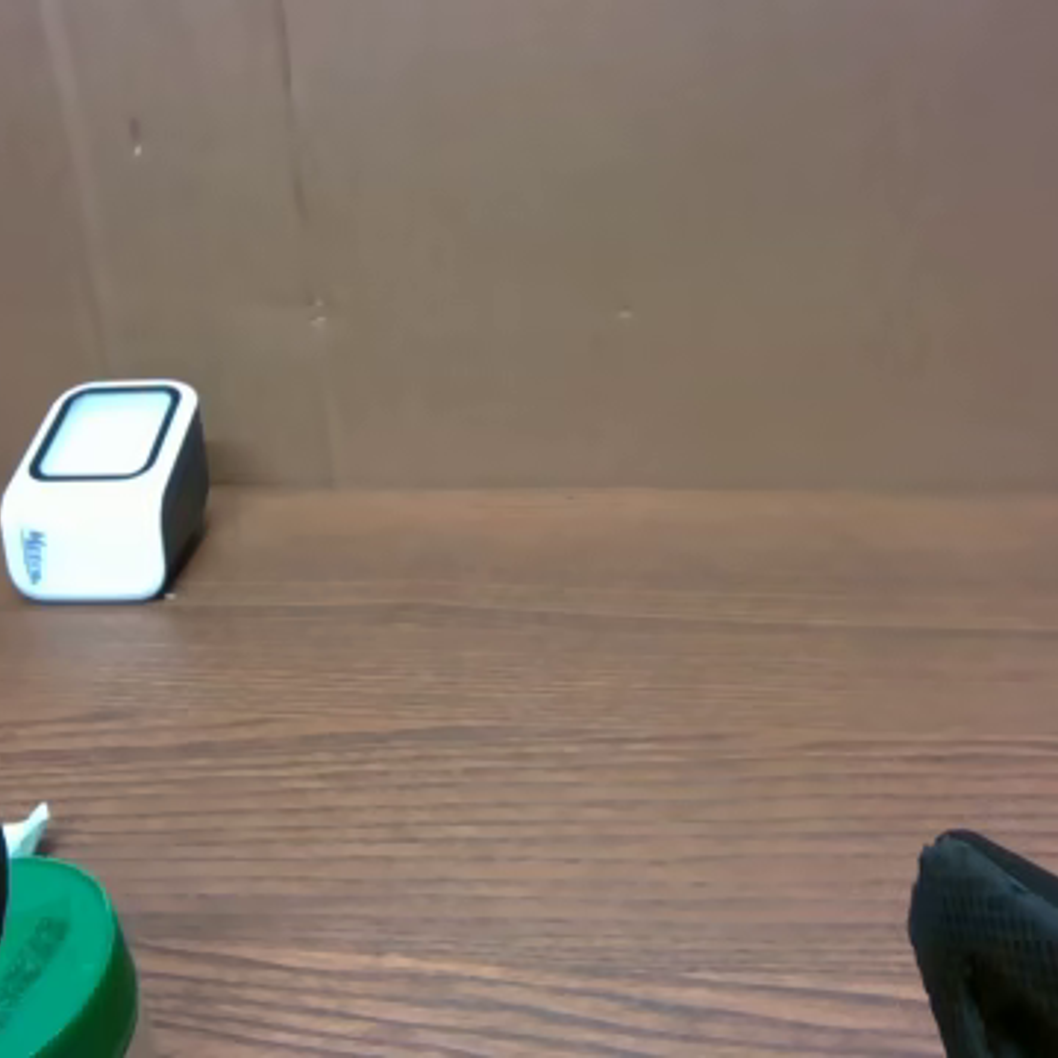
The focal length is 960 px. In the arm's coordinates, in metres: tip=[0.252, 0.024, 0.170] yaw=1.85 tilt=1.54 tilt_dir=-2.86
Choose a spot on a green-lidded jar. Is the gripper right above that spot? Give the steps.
Green-lidded jar: pixel (63, 974)
Where the gripper would land: below the image
Error right in the image: about -0.092 m
Error up in the image: about 0.071 m
Image right, in the arm's axes = (cos(yaw), sin(yaw)) = (cos(1.85), sin(1.85)) = (-0.276, 0.961)
Image up, in the arm's axes = (-sin(yaw), cos(yaw)) = (-0.961, -0.276)
Move = error right * image right + error up * image up = -0.092 * (-0.276, 0.961) + 0.071 * (-0.961, -0.276) = (-0.043, -0.108) m
Goal = tip + move = (0.252, 0.024) + (-0.043, -0.108) = (0.209, -0.084) m
Length of the move = sqrt((-0.043)^2 + (-0.108)^2) = 0.116 m
Lined up (within 0.02 m)? 0.116 >= 0.02, so no
